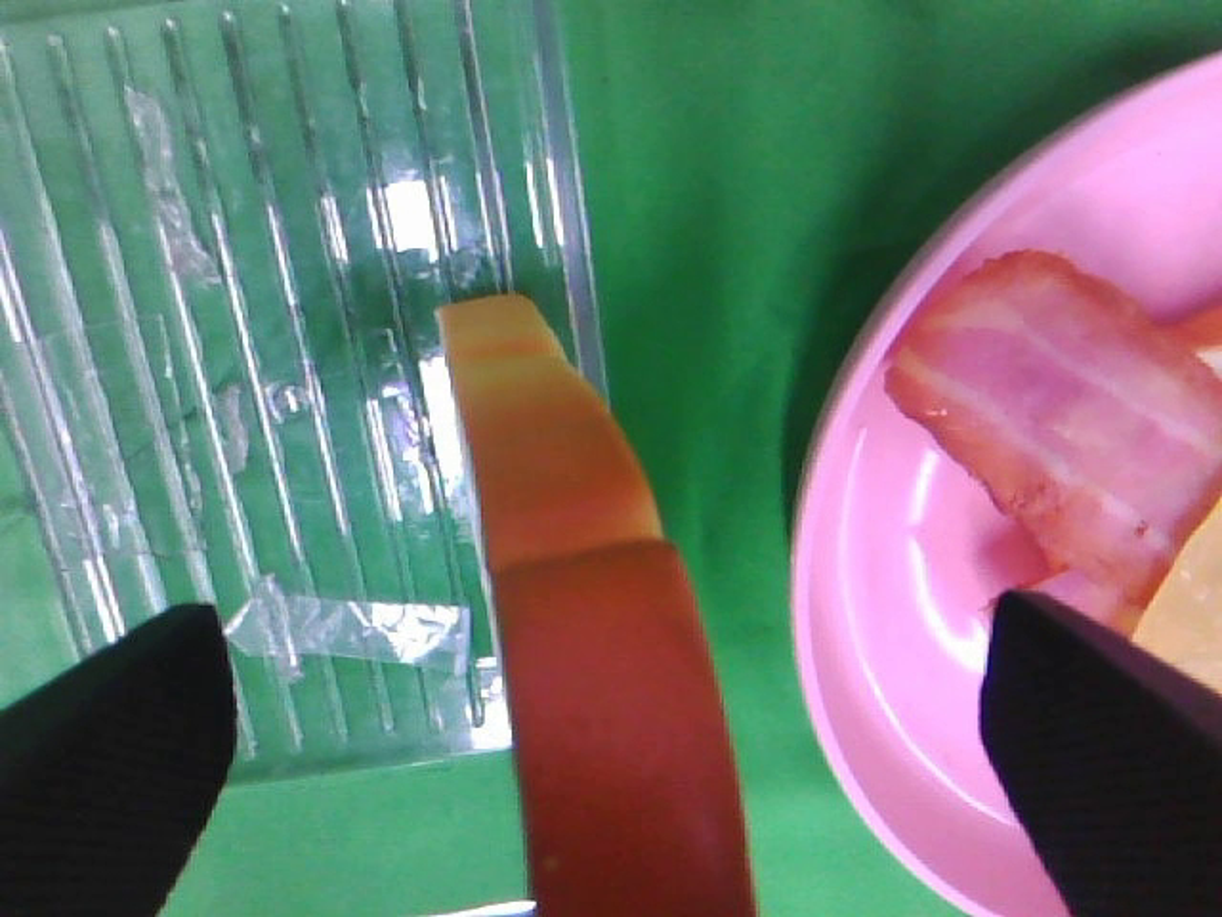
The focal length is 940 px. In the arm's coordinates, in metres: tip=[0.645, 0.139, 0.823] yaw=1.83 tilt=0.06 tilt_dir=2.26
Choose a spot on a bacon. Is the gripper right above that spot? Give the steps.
Bacon: pixel (1083, 411)
Where the gripper would land: (578, 425)
Error right in the image ≈ 0.096 m
Error up in the image ≈ 0.013 m
Image right, in the arm's axes = (cos(yaw), sin(yaw)) = (cos(1.83), sin(1.83)) = (-0.256, 0.967)
Image up, in the arm's axes = (-sin(yaw), cos(yaw)) = (-0.967, -0.256)
Move = error right × image right + error up × image up = 0.096 × (-0.256, 0.967) + 0.013 × (-0.967, -0.256) = (-0.037, 0.090) m
Goal = tip + move = (0.645, 0.139) + (-0.037, 0.090) = (0.608, 0.229) m
Distance to move = √((-0.037)² + 0.090²) = 0.097 m
Lined up (within 0.02 m)? 0.097 ≥ 0.02, so no
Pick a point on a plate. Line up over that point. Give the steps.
Plate: pixel (905, 549)
Where the gripper would land: (578, 425)
Error right in the image ≈ 0.072 m
Error up in the image ≈ -0.025 m
Image right, in the arm's axes = (cos(yaw), sin(yaw)) = (cos(1.83), sin(1.83)) = (-0.256, 0.967)
Image up, in the arm's axes = (-sin(yaw), cos(yaw)) = (-0.967, -0.256)
Move = error right × image right + error up × image up = 0.072 × (-0.256, 0.967) + (-0.025) × (-0.967, -0.256) = (0.006, 0.076) m
Goal = tip + move = (0.645, 0.139) + (0.006, 0.076) = (0.651, 0.215) m
Distance to move = √(0.006² + 0.076²) = 0.076 m
Lined up already (within 0.02 m)? 0.076 ≥ 0.02, so no
